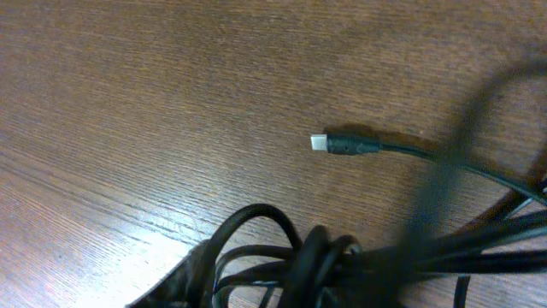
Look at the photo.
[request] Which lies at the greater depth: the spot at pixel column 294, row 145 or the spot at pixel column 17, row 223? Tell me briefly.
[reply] That's the spot at pixel column 17, row 223.
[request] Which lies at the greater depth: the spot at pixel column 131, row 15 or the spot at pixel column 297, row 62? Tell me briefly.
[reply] That's the spot at pixel column 131, row 15.
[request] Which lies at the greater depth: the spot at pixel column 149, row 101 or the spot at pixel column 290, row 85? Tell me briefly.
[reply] That's the spot at pixel column 149, row 101.
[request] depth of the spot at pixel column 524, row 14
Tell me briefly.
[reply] It's 99 mm away.
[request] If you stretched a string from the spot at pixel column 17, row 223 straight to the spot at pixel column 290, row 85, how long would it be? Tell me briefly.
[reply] About 264 mm.
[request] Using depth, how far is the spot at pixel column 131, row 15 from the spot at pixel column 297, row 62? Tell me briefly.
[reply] It's about 115 mm.
